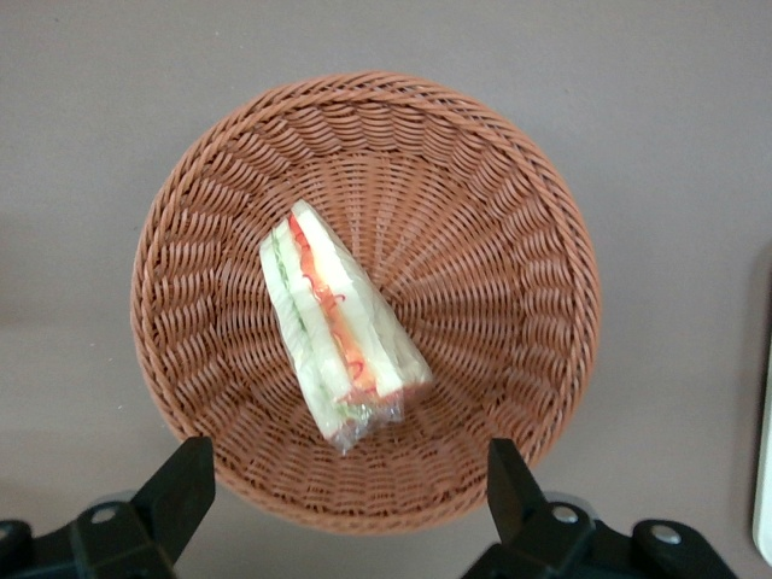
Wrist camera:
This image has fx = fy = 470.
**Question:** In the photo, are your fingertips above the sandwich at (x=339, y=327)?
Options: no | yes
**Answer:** no

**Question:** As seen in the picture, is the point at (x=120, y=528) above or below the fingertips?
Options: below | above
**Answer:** below

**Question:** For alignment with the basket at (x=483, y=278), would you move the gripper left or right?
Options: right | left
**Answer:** right

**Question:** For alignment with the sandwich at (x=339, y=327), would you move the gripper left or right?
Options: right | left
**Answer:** left

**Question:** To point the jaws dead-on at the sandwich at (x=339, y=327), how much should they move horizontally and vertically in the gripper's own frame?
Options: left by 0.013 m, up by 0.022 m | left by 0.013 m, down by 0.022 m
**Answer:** left by 0.013 m, up by 0.022 m

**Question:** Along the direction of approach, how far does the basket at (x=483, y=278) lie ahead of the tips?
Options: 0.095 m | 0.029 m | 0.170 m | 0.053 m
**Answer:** 0.170 m

